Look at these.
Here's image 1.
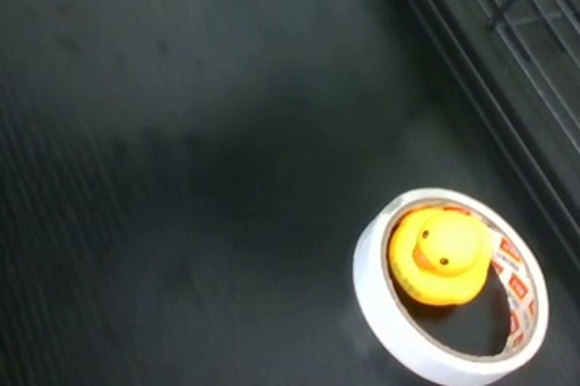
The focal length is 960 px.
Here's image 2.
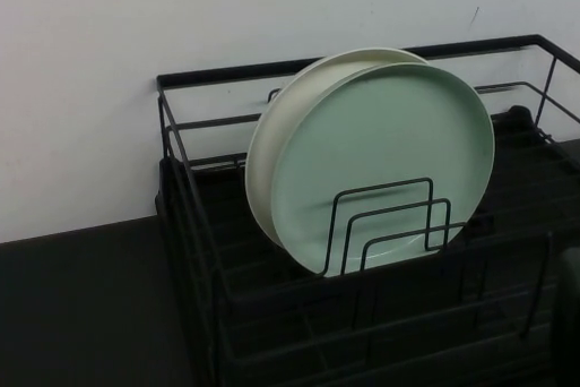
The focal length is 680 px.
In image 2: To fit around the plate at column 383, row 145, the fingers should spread 19.2 cm.
